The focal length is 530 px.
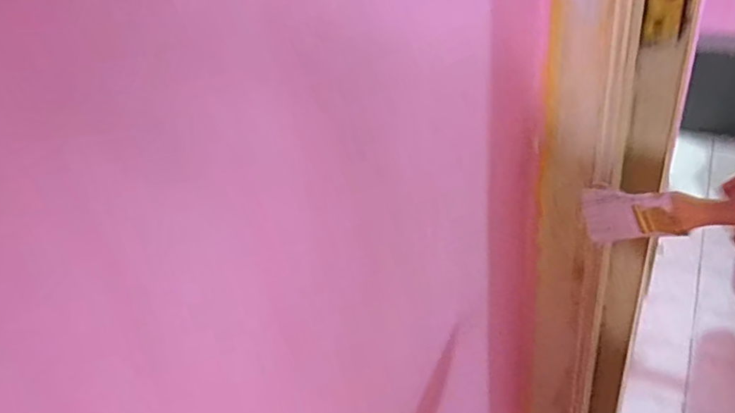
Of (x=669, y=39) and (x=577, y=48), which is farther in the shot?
(x=669, y=39)

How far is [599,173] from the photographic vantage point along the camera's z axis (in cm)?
36.3

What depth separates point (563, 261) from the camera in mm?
413

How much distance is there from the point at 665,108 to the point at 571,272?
0.158 m

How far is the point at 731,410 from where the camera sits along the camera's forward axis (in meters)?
1.799

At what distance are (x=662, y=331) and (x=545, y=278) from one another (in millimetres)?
1952

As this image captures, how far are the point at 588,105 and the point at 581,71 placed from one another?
2.4 centimetres

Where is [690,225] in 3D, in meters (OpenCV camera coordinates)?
(0.167, 0.009, 0.253)

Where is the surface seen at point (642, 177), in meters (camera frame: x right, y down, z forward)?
(0.251, -0.027, 0.455)

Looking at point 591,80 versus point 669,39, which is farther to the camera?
point 669,39

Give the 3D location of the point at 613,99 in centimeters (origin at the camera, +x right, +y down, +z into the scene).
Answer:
(16.3, -7.0, 33.6)

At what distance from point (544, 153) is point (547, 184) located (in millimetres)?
25

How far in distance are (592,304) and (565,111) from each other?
0.174m

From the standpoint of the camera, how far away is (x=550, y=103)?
1.161 ft

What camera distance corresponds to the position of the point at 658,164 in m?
0.443

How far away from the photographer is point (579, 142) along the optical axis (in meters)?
0.358

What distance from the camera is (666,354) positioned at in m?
1.992

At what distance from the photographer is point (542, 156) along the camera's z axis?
377 millimetres

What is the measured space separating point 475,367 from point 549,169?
154 mm

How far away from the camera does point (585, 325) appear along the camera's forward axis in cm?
44.5

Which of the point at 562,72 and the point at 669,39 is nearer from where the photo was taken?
the point at 562,72
